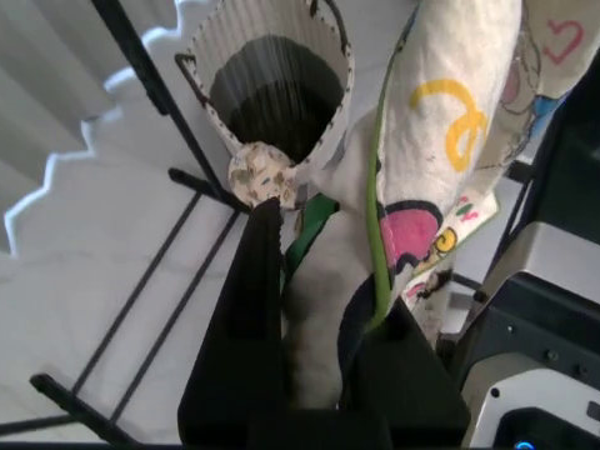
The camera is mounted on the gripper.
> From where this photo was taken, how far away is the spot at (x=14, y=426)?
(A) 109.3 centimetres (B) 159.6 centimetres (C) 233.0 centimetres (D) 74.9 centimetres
D
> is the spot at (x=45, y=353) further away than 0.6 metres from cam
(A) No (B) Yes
B
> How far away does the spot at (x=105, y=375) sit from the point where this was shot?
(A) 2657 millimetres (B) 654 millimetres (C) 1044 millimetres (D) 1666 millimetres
C
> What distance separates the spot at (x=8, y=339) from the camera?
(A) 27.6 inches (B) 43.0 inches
B
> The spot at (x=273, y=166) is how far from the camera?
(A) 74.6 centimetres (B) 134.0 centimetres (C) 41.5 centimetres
A
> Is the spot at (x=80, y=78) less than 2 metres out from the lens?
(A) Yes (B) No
A
